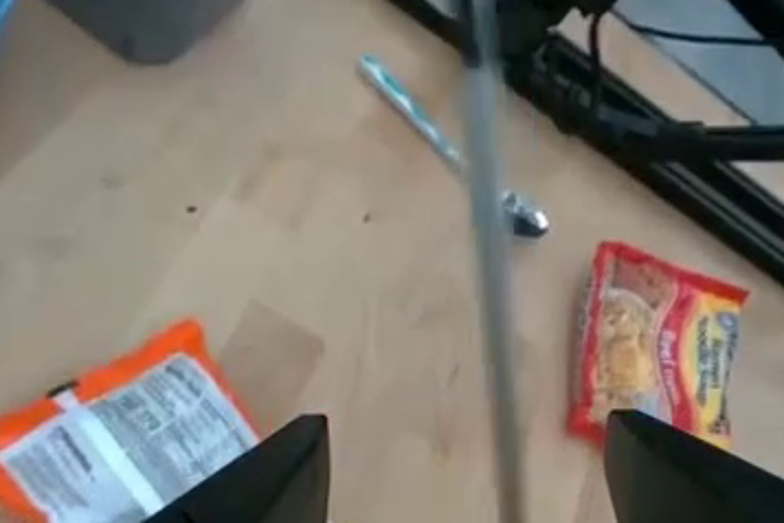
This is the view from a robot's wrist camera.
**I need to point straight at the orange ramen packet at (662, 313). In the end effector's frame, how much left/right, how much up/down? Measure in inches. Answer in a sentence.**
To line the gripper up with the orange ramen packet at (662, 313) in its own frame, it should move 6.7 inches to the right and 4.4 inches down.

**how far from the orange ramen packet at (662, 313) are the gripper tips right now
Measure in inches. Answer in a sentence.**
The fingertips are 16.2 inches from the orange ramen packet at (662, 313).

